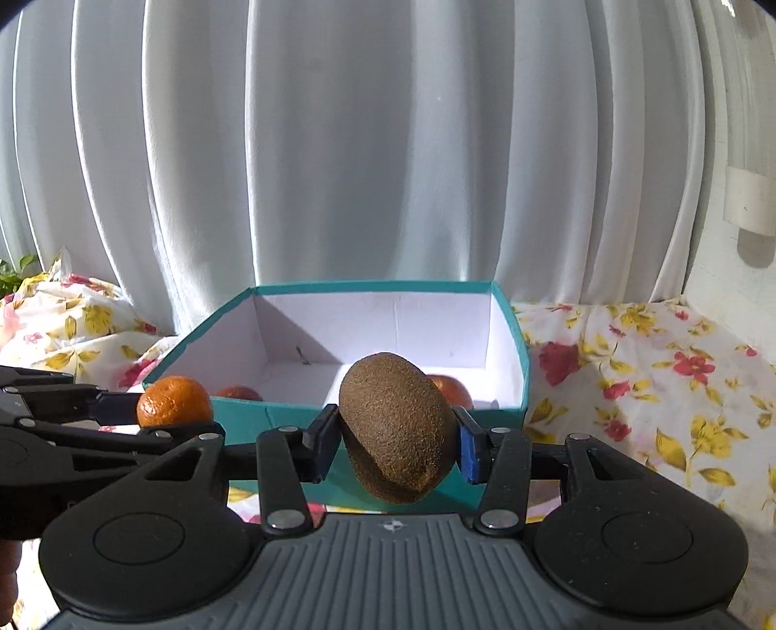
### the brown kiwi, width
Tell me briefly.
Around 4.0 cm across.

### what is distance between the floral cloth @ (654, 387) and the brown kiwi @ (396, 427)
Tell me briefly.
Roughly 37.4 cm.

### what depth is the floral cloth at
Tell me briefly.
Roughly 33.3 cm.

